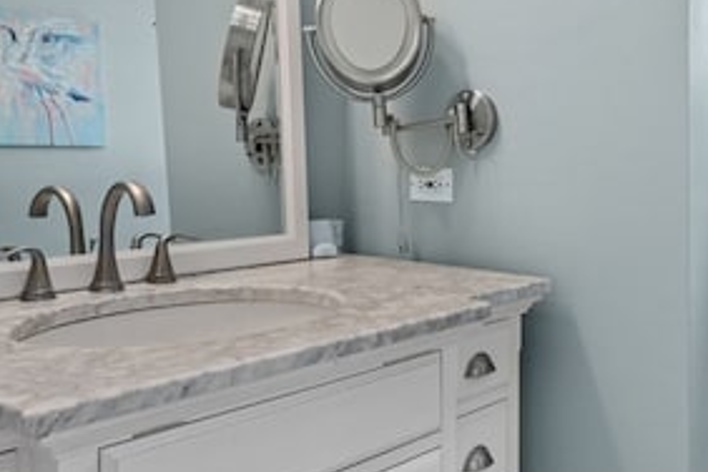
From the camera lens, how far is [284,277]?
1662mm

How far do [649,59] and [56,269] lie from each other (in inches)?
43.9

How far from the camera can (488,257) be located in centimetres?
169

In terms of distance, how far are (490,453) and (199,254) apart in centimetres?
70

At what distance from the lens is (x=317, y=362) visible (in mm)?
1123

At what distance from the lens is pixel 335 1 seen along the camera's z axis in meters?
1.71

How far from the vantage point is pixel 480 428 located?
4.92 feet

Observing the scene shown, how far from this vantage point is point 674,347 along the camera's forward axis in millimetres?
1402

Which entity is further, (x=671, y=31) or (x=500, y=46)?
(x=500, y=46)

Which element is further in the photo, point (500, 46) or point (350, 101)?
point (350, 101)

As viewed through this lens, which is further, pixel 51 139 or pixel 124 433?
pixel 51 139

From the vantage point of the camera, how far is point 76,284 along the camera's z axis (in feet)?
5.06

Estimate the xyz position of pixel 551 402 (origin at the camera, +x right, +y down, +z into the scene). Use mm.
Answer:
(397, 330, 1601)

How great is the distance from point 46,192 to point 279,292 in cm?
44

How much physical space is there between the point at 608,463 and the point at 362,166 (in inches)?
34.2

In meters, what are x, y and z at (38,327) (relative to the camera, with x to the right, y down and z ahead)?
(-0.47, 0.13, 1.34)

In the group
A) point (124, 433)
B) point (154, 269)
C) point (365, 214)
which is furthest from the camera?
point (365, 214)

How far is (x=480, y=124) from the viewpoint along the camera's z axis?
1.64 m

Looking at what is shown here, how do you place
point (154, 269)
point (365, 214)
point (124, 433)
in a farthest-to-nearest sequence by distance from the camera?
1. point (365, 214)
2. point (154, 269)
3. point (124, 433)

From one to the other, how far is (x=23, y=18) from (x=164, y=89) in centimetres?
28

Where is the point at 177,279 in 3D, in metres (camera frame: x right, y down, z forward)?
(-0.33, 0.08, 1.64)

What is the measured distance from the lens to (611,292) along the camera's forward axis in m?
1.48

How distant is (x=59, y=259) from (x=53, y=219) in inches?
2.8
